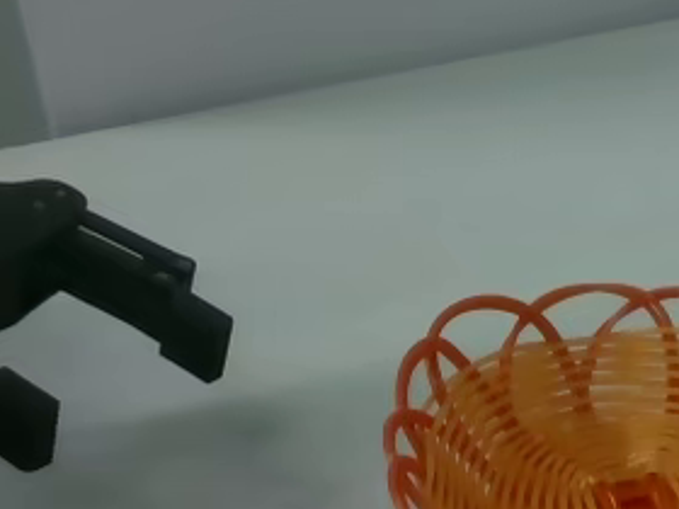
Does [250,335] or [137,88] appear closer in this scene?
[250,335]

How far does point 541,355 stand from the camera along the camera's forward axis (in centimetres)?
39.8

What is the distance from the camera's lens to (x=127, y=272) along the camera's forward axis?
16.71 inches

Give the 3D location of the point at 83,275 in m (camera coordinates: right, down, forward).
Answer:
(-0.072, 0.006, 0.427)

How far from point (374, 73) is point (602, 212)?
0.307 metres

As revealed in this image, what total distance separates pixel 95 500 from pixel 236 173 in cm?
31.4

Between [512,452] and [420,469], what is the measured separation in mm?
54

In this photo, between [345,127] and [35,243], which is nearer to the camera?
[35,243]

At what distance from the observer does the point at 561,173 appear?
0.654 metres

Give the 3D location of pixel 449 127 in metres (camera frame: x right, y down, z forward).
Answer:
(0.056, -0.065, 0.750)

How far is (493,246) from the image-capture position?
1.888 feet

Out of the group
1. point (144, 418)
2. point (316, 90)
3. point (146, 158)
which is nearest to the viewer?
point (144, 418)

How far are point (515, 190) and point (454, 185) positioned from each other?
32 millimetres

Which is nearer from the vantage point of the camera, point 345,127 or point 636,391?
point 636,391

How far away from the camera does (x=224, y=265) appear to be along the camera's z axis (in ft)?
1.963

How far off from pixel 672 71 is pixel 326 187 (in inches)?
9.11

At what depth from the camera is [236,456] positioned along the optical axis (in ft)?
1.439

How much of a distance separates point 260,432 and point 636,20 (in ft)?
1.776

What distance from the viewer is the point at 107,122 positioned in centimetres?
84.8

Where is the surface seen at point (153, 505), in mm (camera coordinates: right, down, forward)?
(-52, 71, 419)

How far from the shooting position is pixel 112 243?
0.431m

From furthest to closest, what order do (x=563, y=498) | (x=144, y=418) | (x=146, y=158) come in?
(x=146, y=158)
(x=144, y=418)
(x=563, y=498)

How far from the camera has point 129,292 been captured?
1.391 feet
